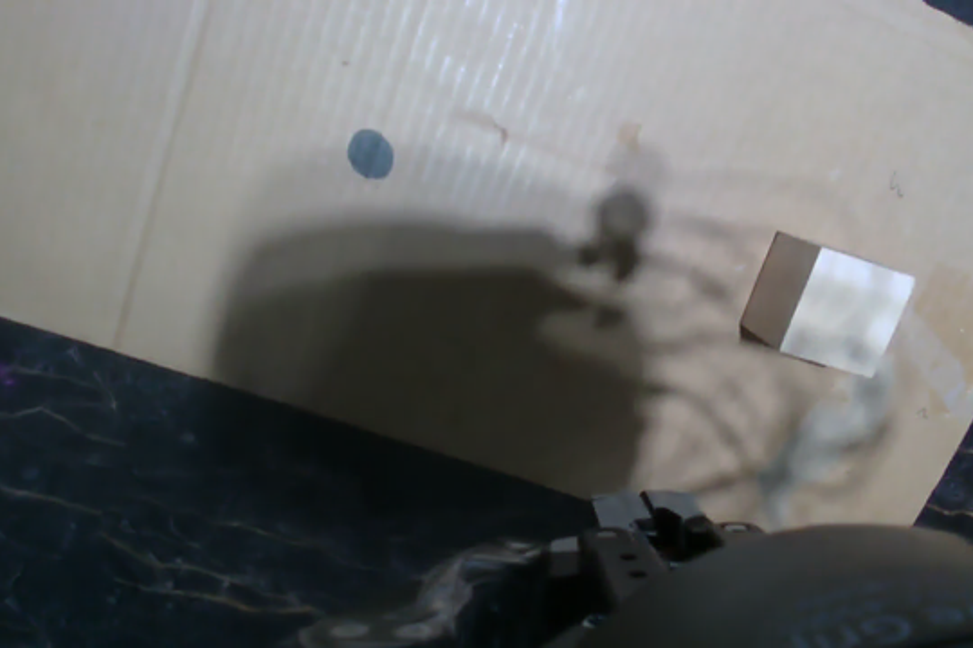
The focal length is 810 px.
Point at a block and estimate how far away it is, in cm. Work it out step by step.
Pixel: (827, 297)
Endpoints: (756, 282), (894, 330)
Size in pixels = √((894 − 756)² + (330 − 282)²) = 146 px
Physical size ≈ 6.6 cm
Distance = focal length × physical size / size in pixels = 810 × 6.6 / 146 = 36.6 cm
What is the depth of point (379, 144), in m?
0.38
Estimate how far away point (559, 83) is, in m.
0.38
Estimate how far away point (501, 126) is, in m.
0.38
